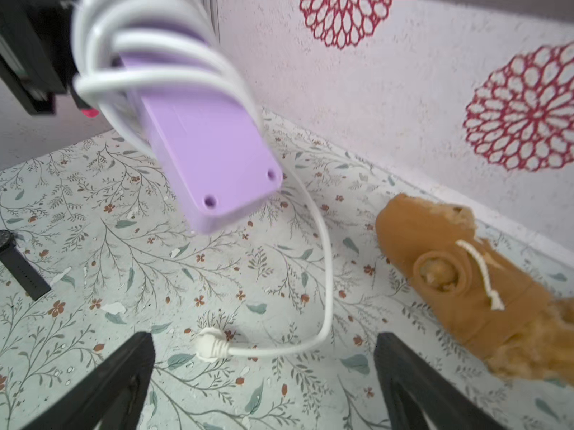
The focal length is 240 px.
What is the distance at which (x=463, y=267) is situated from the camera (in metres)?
0.288

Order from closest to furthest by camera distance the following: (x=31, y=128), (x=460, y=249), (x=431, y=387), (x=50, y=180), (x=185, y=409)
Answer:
1. (x=431, y=387)
2. (x=185, y=409)
3. (x=460, y=249)
4. (x=50, y=180)
5. (x=31, y=128)

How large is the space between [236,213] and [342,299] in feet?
0.899

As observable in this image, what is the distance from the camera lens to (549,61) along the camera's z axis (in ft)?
1.188

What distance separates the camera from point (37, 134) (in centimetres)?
48.5

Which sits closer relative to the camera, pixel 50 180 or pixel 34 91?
pixel 34 91

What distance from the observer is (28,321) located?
0.268m

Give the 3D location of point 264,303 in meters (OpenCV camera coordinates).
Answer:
(-0.032, 0.111, 0.325)

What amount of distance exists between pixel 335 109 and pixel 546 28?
328mm

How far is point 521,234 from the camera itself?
485 millimetres

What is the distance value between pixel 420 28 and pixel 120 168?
1.954 feet

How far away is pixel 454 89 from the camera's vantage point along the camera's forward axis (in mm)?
436

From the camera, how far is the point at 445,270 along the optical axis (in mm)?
277

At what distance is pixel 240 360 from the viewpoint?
0.279 metres

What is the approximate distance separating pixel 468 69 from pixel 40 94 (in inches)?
21.44

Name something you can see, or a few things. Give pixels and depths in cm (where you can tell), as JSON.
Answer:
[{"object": "loose length", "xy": [329, 287]}, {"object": "white cord", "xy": [147, 75]}, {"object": "plug", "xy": [210, 344], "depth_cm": 28.1}, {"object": "black watch", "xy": [4, 249], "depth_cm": 31.6}]

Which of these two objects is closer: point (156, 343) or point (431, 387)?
point (431, 387)

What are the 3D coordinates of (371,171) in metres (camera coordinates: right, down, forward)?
(0.178, -0.088, 0.538)
